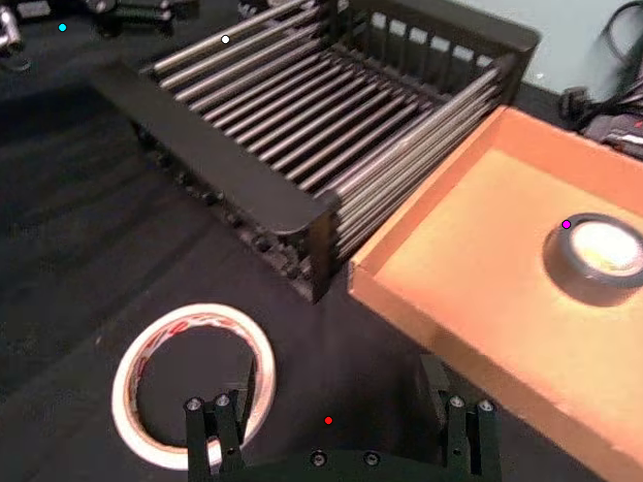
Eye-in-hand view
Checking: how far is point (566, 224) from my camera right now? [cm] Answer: 26.9
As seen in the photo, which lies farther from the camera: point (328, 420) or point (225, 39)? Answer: point (225, 39)
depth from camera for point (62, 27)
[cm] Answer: 52.8
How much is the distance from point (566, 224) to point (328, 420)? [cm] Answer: 19.9
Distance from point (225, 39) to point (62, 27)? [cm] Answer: 33.3
